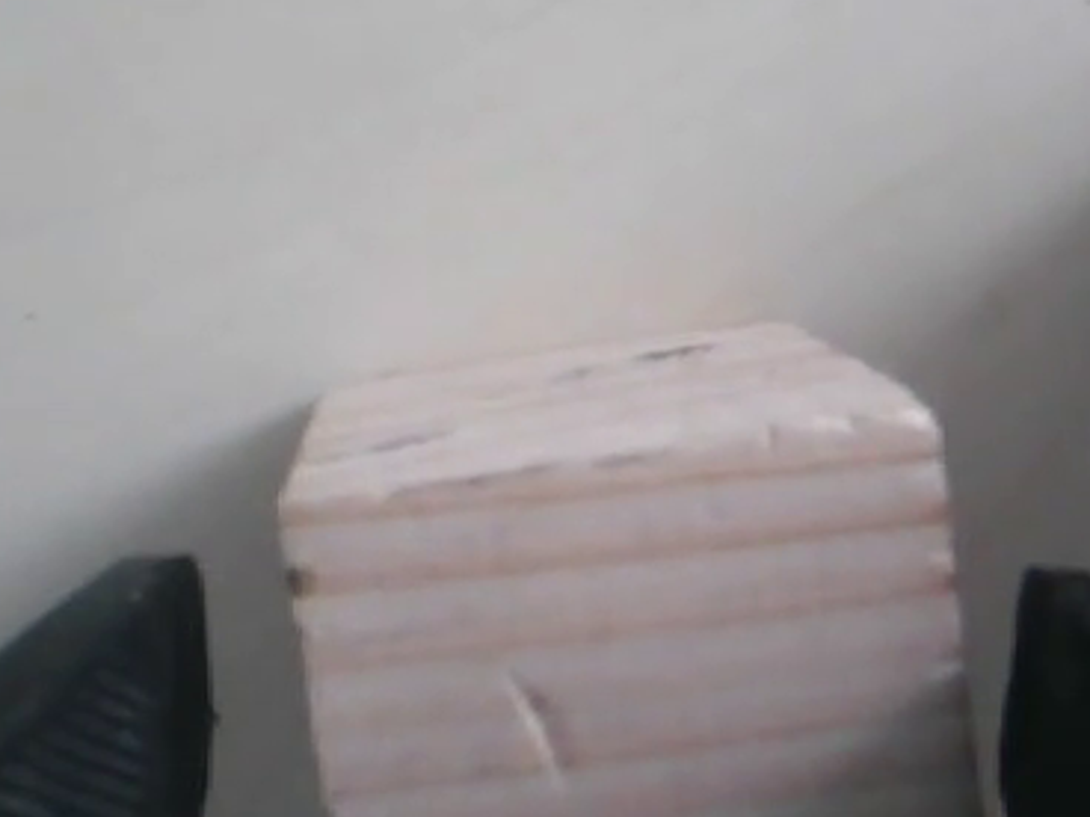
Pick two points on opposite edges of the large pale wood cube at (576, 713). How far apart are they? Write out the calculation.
Actual size ~ 4.9 cm
Edge pixels: (317, 748), (960, 663)
Size in pixels = sqrt((960 - 317)**2 + (748 - 663)**2) = 649 px
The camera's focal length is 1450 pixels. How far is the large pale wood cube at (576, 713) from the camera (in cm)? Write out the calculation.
Depth = focal length * actual size / size in pixels = 1450 * 4.9 / 649 = 10.9 cm
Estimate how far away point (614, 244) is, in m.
0.156
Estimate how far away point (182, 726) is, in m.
0.112
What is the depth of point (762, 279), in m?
0.158
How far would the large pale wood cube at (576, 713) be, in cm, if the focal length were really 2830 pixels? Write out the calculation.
Depth = focal length * actual size / size in pixels = 2830 * 4.9 / 649 = 21.4 cm
